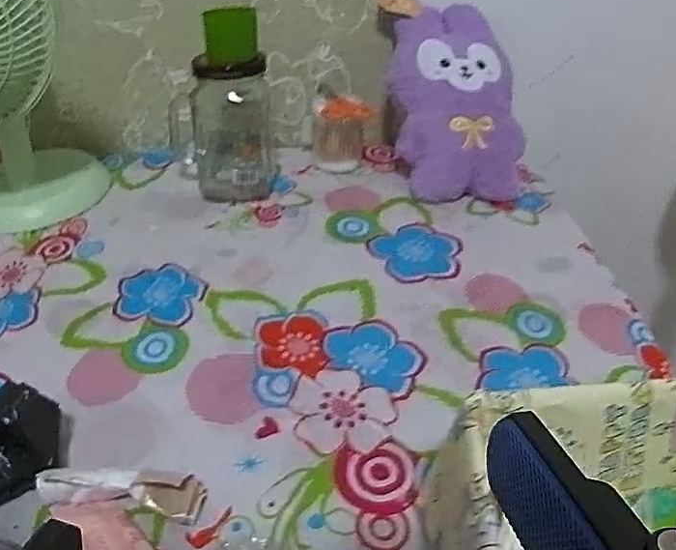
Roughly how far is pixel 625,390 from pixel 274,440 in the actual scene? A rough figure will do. 20 cm
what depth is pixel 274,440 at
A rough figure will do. 34 cm
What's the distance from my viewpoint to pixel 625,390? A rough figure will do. 24 cm
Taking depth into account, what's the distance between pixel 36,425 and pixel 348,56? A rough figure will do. 52 cm
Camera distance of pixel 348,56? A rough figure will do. 65 cm
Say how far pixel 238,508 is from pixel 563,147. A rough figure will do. 63 cm
